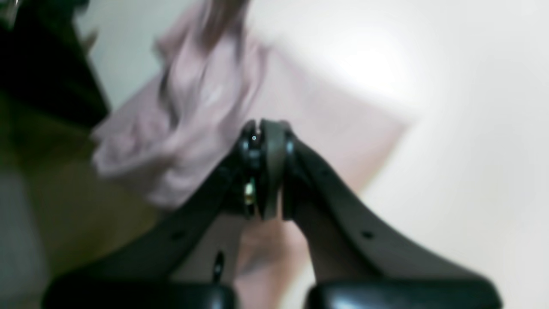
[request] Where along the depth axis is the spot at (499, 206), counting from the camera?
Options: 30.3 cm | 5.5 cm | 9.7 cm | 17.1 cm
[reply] 17.1 cm
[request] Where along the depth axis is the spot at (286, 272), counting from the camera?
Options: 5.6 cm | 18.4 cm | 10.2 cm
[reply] 18.4 cm
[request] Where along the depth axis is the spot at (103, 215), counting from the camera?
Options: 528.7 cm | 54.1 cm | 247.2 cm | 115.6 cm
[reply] 115.6 cm
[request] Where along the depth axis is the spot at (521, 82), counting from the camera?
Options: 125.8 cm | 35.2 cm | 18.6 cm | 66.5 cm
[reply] 18.6 cm
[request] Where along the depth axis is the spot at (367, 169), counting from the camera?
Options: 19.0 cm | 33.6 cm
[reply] 19.0 cm
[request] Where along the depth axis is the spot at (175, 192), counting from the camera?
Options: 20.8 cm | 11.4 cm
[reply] 20.8 cm
